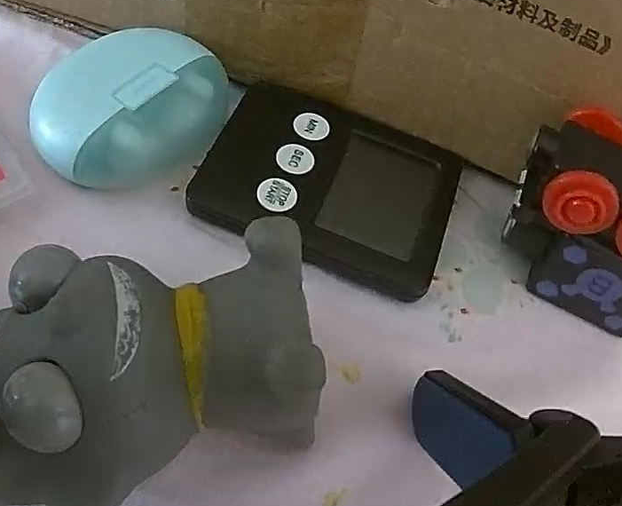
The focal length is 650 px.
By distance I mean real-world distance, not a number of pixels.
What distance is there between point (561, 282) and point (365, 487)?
0.075 metres

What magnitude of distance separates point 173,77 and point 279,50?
1.31 inches

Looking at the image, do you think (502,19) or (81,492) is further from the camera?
(502,19)

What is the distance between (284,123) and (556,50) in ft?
0.259

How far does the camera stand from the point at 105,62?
0.174 metres

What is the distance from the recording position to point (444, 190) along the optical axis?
184mm

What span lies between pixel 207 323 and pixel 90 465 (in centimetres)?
3.2

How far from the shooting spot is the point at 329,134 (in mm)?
187

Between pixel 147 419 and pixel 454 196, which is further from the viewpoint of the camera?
pixel 454 196

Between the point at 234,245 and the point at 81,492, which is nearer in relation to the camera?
the point at 81,492

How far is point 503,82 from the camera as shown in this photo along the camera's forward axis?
166mm

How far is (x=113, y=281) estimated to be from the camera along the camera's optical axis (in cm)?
10.9

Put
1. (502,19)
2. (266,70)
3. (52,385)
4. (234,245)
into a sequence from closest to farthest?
(52,385)
(502,19)
(234,245)
(266,70)

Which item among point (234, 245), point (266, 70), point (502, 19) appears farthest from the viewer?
point (266, 70)

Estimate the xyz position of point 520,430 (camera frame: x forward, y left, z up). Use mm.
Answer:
(97, -33, -28)

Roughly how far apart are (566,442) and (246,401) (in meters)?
0.055

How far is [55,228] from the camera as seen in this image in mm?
165

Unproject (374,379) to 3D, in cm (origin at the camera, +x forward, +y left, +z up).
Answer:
(15.8, -1.6, -3.1)

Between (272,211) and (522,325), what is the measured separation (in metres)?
0.074

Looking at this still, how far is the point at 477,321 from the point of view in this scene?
0.172 metres

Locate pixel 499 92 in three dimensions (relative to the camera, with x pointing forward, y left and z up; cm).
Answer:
(16.9, -5.1, 4.2)

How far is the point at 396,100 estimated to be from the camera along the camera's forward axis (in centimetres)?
18.5

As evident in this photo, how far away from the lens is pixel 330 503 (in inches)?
5.53
